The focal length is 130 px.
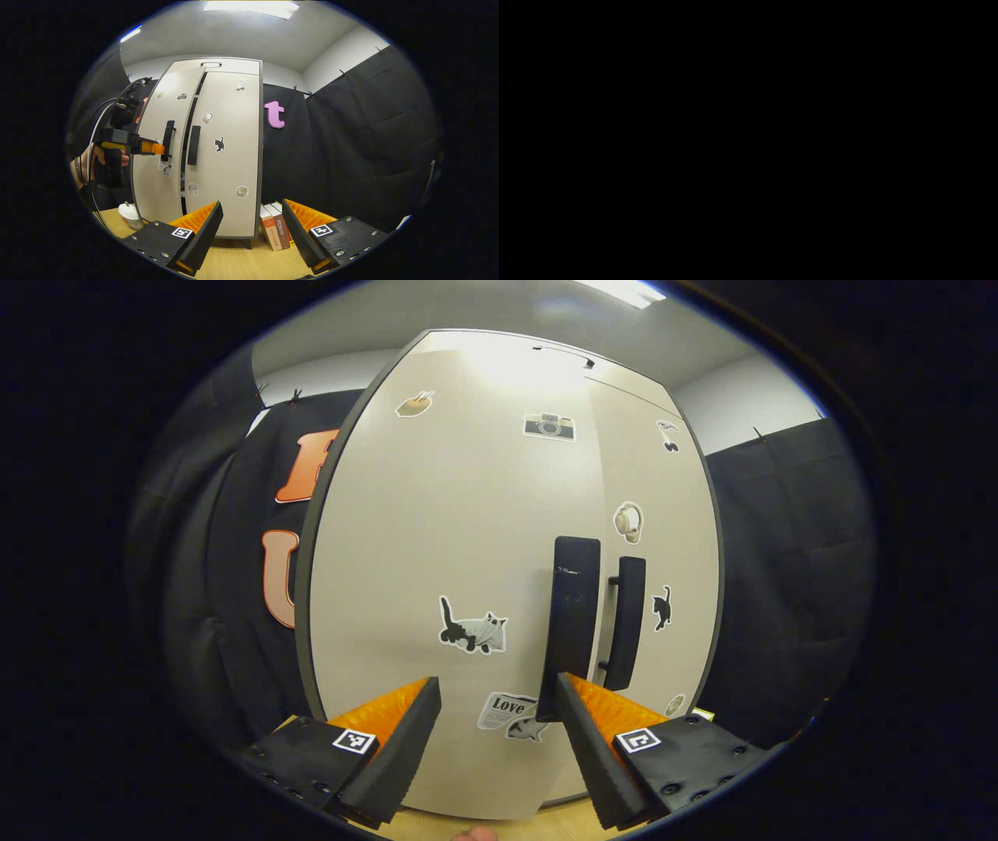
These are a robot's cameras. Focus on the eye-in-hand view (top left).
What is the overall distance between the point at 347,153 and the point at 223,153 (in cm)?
78.6

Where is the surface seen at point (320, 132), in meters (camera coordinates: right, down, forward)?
(0.591, -0.098, 0.920)

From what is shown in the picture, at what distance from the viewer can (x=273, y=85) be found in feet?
3.581

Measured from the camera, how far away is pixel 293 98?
108.5cm

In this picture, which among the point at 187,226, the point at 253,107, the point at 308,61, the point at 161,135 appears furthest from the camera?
the point at 308,61

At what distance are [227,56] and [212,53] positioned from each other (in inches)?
10.97

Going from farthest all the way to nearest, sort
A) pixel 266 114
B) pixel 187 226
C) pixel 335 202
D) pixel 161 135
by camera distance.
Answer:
pixel 266 114 > pixel 335 202 > pixel 161 135 > pixel 187 226

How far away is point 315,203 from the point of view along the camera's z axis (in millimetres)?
793

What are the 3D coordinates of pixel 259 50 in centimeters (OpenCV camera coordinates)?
(15.5, -171.9, 148.0)

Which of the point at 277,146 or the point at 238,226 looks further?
the point at 277,146

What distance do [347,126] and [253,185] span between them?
0.781 metres

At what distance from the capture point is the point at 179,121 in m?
0.372

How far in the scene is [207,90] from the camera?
448mm

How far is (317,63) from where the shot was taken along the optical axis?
4.617ft

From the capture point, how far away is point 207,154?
39.3 centimetres

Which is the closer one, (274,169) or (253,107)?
(253,107)

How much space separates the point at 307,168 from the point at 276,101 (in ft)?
2.292

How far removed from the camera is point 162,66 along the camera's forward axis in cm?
126.0

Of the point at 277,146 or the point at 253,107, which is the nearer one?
the point at 253,107

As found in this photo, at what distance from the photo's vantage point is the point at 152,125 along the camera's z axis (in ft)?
1.164

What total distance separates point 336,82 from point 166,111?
47.16 inches

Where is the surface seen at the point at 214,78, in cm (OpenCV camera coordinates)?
(-15.6, -32.9, 47.1)

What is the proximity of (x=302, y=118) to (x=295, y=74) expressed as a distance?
1.455 metres
